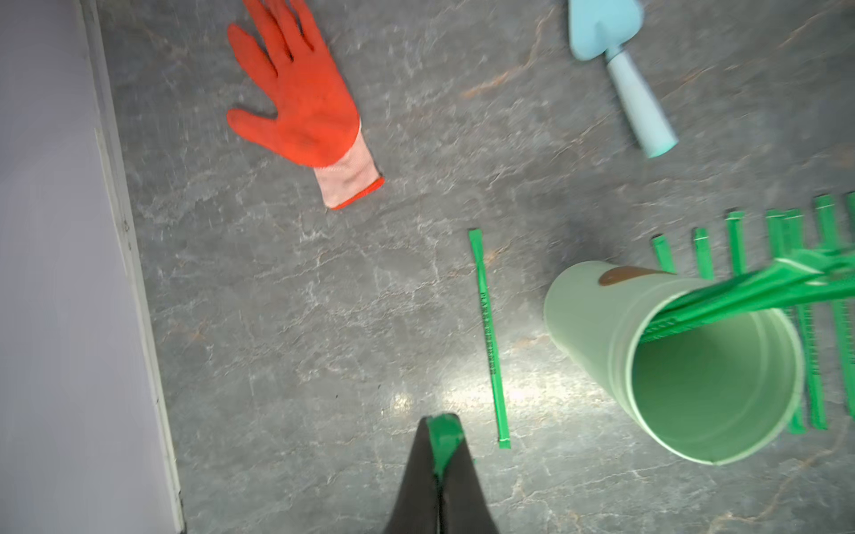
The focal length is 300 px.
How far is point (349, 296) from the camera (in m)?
0.350
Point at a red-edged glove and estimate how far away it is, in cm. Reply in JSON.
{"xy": [313, 134], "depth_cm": 33.2}
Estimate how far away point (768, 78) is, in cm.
31.1
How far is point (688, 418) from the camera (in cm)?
21.5
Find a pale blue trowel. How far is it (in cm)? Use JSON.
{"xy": [604, 21], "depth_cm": 30.6}
